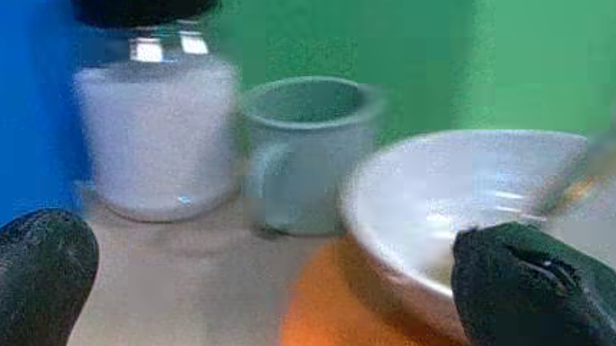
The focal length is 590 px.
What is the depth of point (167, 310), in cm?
32.9
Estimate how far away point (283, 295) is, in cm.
33.1
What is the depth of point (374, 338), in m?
0.278
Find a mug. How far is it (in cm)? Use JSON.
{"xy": [310, 125], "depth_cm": 33.1}
